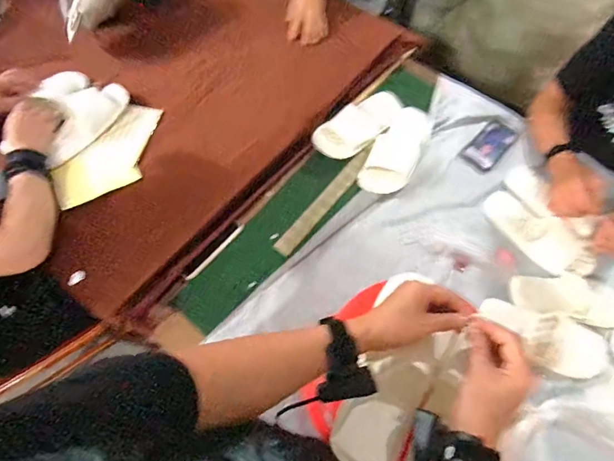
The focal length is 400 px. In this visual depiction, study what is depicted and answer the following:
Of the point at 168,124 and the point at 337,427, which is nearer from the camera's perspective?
the point at 337,427

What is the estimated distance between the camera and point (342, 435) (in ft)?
1.621

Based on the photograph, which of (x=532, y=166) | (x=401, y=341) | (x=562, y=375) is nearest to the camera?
(x=401, y=341)

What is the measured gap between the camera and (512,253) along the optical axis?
2.839 feet

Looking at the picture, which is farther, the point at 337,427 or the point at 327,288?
the point at 327,288

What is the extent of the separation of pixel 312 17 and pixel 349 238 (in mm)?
563

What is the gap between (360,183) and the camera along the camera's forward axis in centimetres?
93.0

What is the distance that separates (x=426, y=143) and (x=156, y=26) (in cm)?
72.5

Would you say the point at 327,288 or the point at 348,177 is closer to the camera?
the point at 327,288

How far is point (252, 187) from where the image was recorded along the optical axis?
86.0 centimetres

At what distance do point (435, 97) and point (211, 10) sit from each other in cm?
62.5

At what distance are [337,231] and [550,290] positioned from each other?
1.503 ft

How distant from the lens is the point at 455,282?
0.844m

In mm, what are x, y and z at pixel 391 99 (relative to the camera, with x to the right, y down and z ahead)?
(215, -336, 1030)

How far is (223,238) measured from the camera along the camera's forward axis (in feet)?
2.816

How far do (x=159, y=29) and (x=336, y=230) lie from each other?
670mm

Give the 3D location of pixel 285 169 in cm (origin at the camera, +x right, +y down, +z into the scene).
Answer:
(-5.0, -14.1, 93.2)

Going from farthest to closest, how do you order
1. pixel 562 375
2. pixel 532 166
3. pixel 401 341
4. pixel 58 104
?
pixel 532 166 > pixel 58 104 > pixel 562 375 > pixel 401 341

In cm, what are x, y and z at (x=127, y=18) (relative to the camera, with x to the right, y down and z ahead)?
(-44.1, -52.1, 98.8)

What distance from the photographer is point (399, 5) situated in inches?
61.62

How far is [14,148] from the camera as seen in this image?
0.799m

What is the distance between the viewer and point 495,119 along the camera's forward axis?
101.6 cm

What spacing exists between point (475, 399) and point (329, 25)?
0.933 m
